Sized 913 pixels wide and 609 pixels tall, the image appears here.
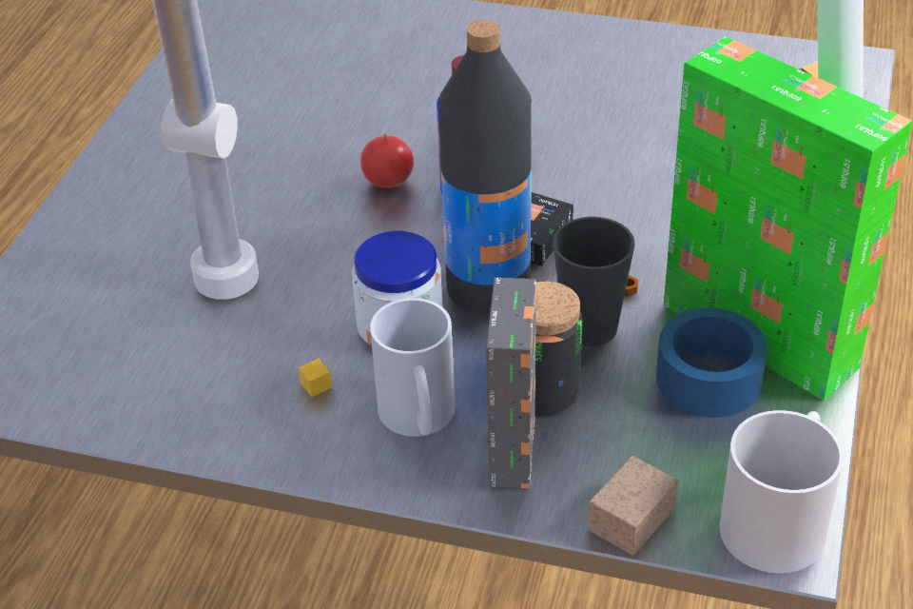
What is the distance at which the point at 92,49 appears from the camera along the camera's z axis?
3.426 m

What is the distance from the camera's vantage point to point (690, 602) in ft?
7.310

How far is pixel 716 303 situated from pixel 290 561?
42.19 inches

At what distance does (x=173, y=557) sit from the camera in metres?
2.322

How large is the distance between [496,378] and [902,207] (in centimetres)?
187.2

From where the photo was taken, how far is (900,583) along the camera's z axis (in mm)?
2243

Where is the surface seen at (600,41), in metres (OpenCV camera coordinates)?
(0.184, -0.336, 1.896)

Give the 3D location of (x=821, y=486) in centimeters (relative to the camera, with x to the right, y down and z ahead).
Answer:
(29.5, 14.7, 120.1)

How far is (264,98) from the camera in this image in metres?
1.823

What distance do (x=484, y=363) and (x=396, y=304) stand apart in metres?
0.137

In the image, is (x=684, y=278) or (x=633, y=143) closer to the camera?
(x=684, y=278)

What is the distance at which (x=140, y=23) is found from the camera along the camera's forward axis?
11.494ft

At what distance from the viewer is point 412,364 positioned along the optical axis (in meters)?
1.334

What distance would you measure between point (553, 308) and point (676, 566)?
254 millimetres

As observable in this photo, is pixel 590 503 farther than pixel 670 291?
No

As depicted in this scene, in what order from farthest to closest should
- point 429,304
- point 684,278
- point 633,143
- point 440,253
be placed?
point 633,143
point 440,253
point 684,278
point 429,304

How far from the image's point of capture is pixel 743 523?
124.8cm
